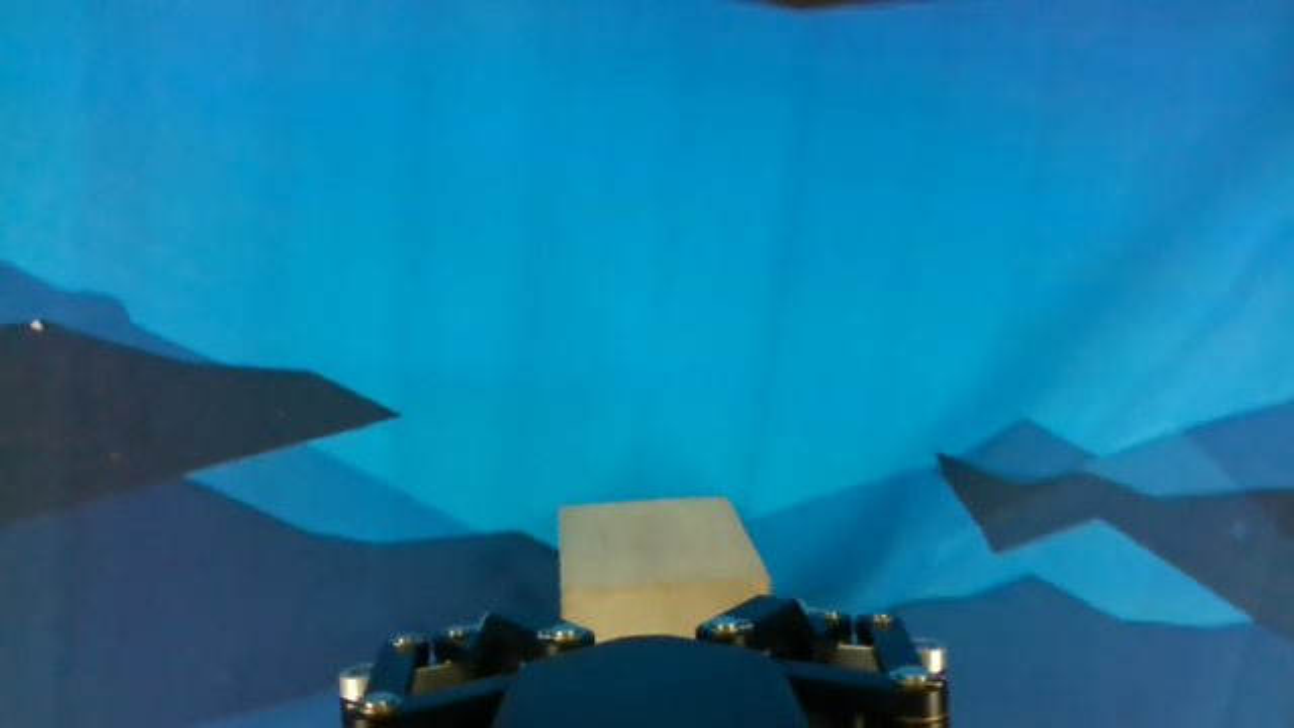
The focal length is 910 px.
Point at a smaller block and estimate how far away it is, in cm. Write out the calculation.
Position in the image: (662, 565)
Opposite edges: (561, 573), (761, 563)
Apparent size = √((761 − 561)² + (573 − 563)²) = 200 px
Real size ≈ 5.0 cm
Distance from the camera = focal length × real size / apparent size = 910 × 5.0 / 200 = 22.8 cm
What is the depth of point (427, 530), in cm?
30.3
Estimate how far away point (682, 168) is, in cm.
28.5
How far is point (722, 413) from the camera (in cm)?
30.5
